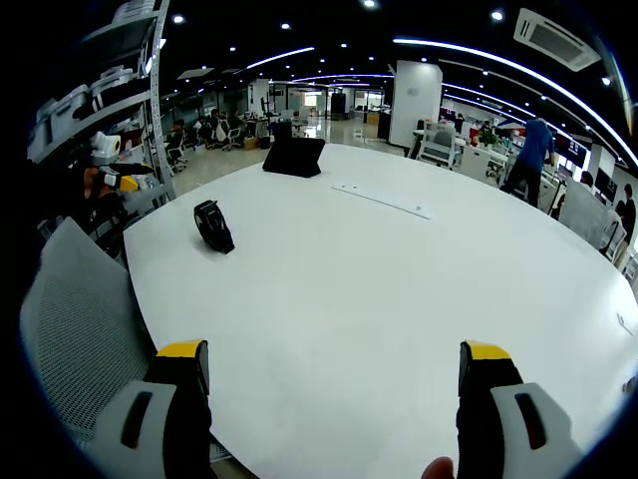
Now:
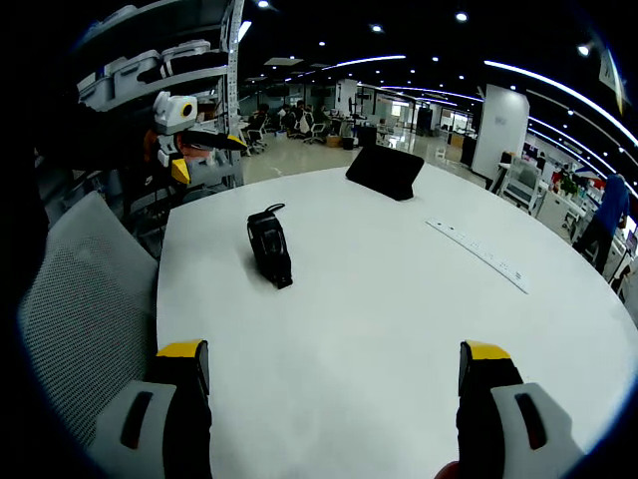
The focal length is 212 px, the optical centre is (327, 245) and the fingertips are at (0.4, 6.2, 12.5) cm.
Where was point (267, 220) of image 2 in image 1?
[208, 205]
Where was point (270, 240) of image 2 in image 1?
[213, 218]
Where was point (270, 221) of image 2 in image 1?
[211, 205]
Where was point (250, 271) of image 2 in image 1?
[202, 249]
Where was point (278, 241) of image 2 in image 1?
[219, 218]
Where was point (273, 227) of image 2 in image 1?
[213, 208]
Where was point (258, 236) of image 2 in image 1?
[204, 217]
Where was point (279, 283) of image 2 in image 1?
[225, 249]
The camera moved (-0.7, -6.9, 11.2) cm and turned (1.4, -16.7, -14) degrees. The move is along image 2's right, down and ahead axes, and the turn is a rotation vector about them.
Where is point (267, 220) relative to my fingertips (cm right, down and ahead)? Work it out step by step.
Match in image 1: (208, 205)
Lens distortion: too large to triangulate
Depth by eye ~ 28.6 cm
Right of the camera ~ -8.3 cm
Down from the camera ~ -3.6 cm
Offset = (right, down, depth) - fingertips = (-8.3, -3.6, 28.6) - (0.4, 6.2, 12.5) = (-8.7, -9.8, 16.1) cm
Would the fingertips close on that exact spot? no
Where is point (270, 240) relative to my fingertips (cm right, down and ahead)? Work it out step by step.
Match in image 1: (213, 218)
Lens distortion: too large to triangulate
Depth by eye ~ 28.1 cm
Right of the camera ~ -7.7 cm
Down from the camera ~ -0.6 cm
Offset = (right, down, depth) - fingertips = (-7.7, -0.6, 28.1) - (0.4, 6.2, 12.5) = (-8.1, -6.8, 15.6) cm
Would the fingertips close on that exact spot? no
